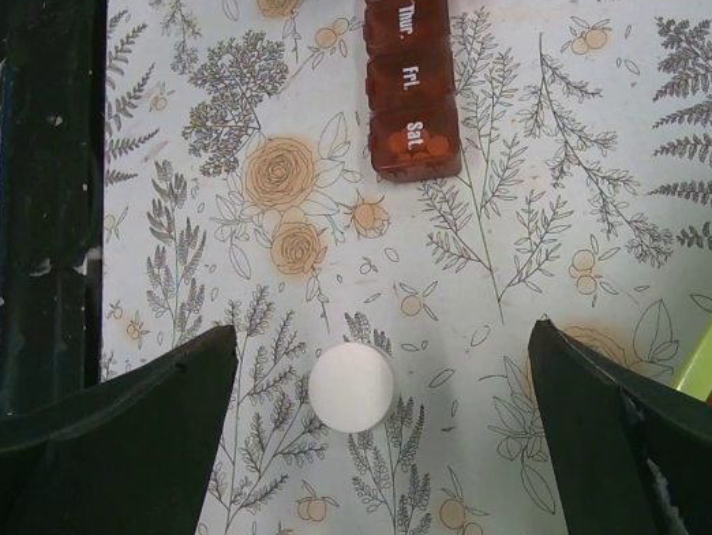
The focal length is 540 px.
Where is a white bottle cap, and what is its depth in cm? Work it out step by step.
Location: (352, 384)
Opposite edges: (308, 387), (397, 387)
Size in pixels = 397 - 308 = 89 px
Real size: about 4.0 cm
Depth = focal length * real size / size in pixels = 540 * 4.0 / 89 = 24.3 cm
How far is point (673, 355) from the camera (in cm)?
21.1
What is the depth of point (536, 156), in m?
0.242
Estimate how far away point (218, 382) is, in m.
0.135
